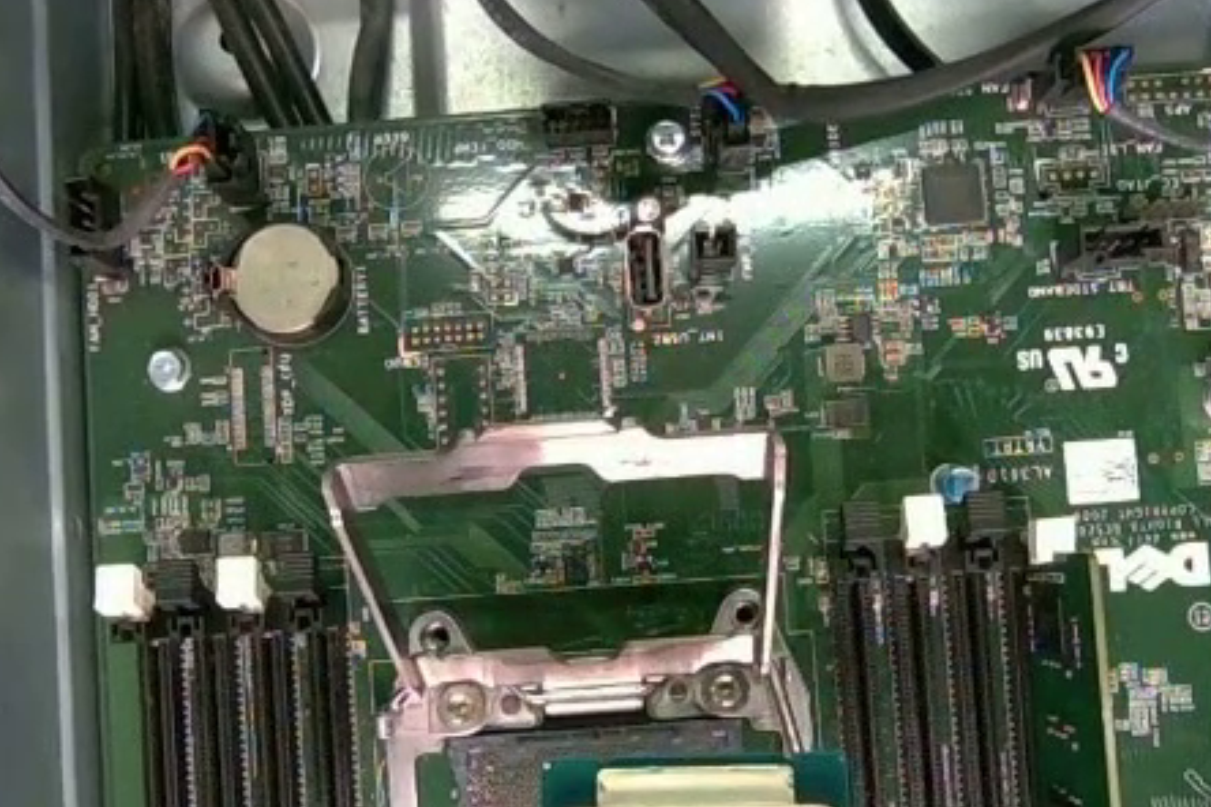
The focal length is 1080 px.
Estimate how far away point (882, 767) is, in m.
0.19
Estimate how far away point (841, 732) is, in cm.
19.1
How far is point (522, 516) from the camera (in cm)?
19.6
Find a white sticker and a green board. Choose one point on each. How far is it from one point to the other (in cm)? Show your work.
White sticker: at (1100, 464), depth ≈ 19.5 cm
Green board: at (928, 301), depth ≈ 19.7 cm
Offset in the image plane ≈ 4.3 cm
Depth offset = 19.7 − 19.5 = 0.2 cm
Distance = √(offset in the image plane² + depth offset²) = √(4.3² + 0.2²) = 4.3 cm
